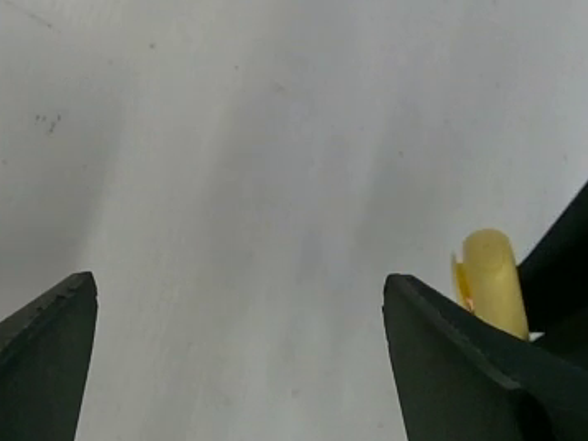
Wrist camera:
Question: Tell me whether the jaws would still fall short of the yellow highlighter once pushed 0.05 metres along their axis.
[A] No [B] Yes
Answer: [A] No

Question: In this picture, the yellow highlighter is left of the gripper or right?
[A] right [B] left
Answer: [A] right

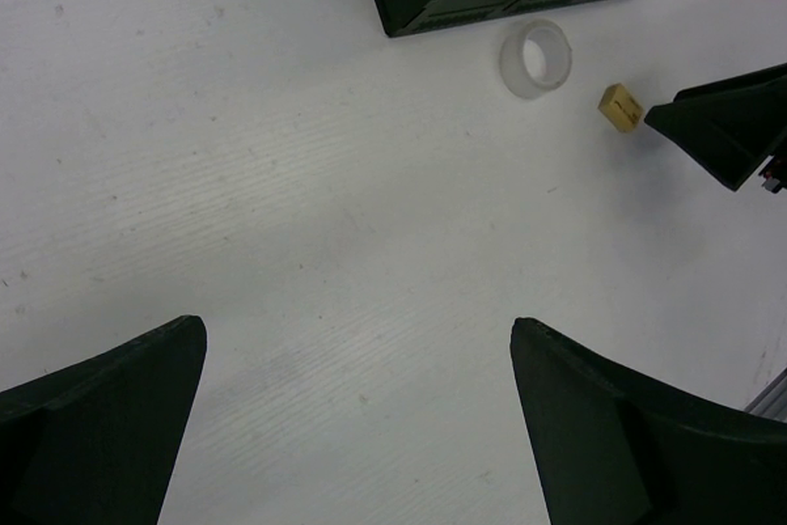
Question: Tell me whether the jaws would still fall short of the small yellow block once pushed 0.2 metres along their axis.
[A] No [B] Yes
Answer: [B] Yes

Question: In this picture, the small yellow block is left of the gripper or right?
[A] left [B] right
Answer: [B] right

